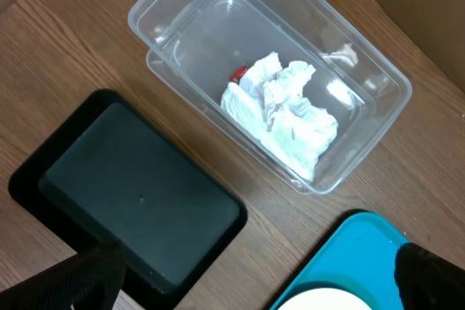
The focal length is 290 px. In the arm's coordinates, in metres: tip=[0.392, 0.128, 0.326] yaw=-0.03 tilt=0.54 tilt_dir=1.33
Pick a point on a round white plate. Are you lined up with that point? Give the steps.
Round white plate: pixel (324, 295)
Spot straight below the gripper: (232, 191)
Error right in the picture ≈ 0.138 m
Error up in the picture ≈ -0.151 m
Picture right, in the arm's axes = (cos(yaw), sin(yaw)) = (cos(-0.03), sin(-0.03)) = (1.000, -0.030)
Picture up, in the arm's axes = (-sin(yaw), cos(yaw)) = (0.030, 1.000)
Move = error right * picture right + error up * picture up = 0.138 * (1.000, -0.030) + (-0.151) * (0.030, 1.000) = (0.133, -0.155) m
Goal = tip + move = (0.392, 0.128) + (0.133, -0.155) = (0.525, -0.027) m
Length of the move = sqrt(0.133^2 + (-0.155)^2) = 0.204 m
Lined up (within 0.02 m)? 0.204 >= 0.02, so no
